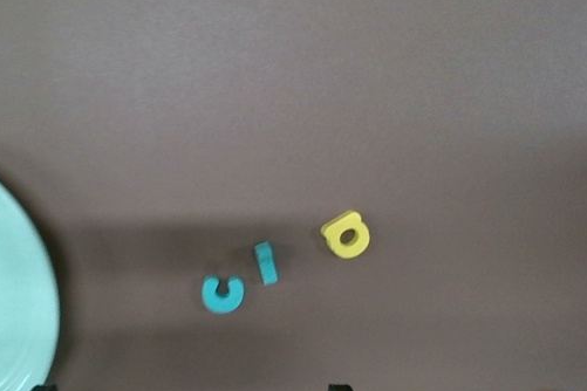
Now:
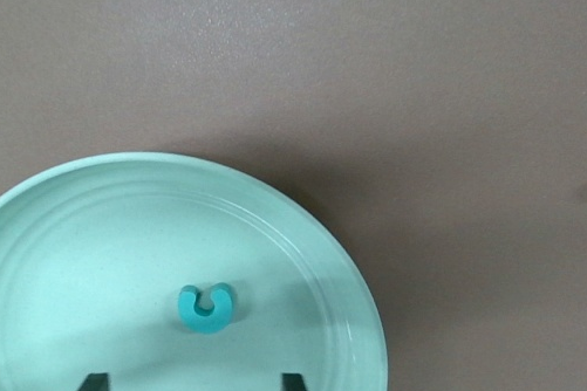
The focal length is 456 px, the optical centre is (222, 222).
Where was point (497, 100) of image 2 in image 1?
[185, 176]
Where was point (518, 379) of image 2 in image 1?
[171, 383]
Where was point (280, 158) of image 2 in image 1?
[28, 172]
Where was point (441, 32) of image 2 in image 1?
[156, 120]
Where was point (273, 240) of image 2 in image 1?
[4, 228]
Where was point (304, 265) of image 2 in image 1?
[21, 252]
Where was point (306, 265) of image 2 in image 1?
[22, 252]
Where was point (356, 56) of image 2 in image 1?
[97, 118]
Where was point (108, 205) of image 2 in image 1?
out of view
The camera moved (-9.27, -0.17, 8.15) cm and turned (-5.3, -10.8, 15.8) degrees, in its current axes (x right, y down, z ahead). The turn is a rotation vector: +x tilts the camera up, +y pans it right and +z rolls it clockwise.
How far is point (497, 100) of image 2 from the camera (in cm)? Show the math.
Same point in image 1: (185, 176)
Lens distortion: small
Without the rotation = (185, 176) rotated by (5.3, 10.8, -15.8) degrees = (253, 133)
Shift in x = 253 - 497 = -244 px
Pixels from centre = 253 - 222 = 31 px
Depth = (focal length * move right - pixels from centre * move ahead) / shift = (456 * (-9.27) - 31 * 8.15) / (-244) = (-4227.12 - 252.65) / (-244) = -4479.77 / (-244) = 18.4 cm
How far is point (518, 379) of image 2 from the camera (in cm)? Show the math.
Same point in image 1: (171, 383)
Lens distortion: small
Without the rotation = (171, 383) rotated by (5.3, 10.8, -15.8) degrees = (296, 334)
Shift in x = 296 - 518 = -222 px
Pixels from centre = 296 - 222 = 74 px
Depth = (focal length * move right - pixels from centre * move ahead) / shift = (456 * (-9.27) - 74 * 8.15) / (-222) = (-4227.12 - 603.1) / (-222) = -4830.22 / (-222) = 21.8 cm
